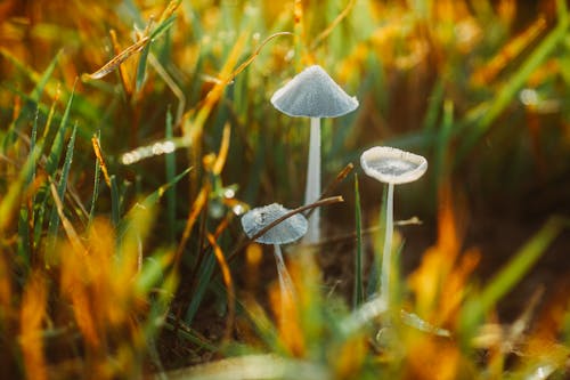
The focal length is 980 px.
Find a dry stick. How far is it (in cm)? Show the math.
Location: (284, 218)
Edge pixels: (228, 257), (339, 195)
Span in the image = √((339 - 228)² + (257 - 195)²) = 127 px
Actual span ≈ 3.5 cm
Distance = focal length × actual span / span in the image = 980 × 3.5 / 127 = 27.0 cm
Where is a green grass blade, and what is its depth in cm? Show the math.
Location: (24, 208)
Edge pixels: (26, 266), (37, 108)
Span in the image = √((37 - 26)² + (266 - 108)²) = 158 px
Actual span ≈ 4.4 cm
Distance = focal length × actual span / span in the image = 980 × 4.4 / 158 = 27.3 cm
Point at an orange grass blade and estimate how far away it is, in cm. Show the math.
Location: (227, 283)
Edge pixels: (211, 234), (228, 340)
Span in the image = √((228 - 211)² + (340 - 234)²) = 107 px
Actual span ≈ 2.9 cm
Distance = focal length × actual span / span in the image = 980 × 2.9 / 107 = 26.6 cm
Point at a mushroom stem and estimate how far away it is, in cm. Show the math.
Location: (314, 180)
Edge pixels: (312, 242), (315, 118)
Span in the image = √((315 - 312)² + (242 - 118)²) = 124 px
Actual span ≈ 4.0 cm
Distance = focal length × actual span / span in the image = 980 × 4.0 / 124 = 31.6 cm
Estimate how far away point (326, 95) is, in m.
0.292
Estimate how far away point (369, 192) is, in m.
0.400
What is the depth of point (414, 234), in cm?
39.7
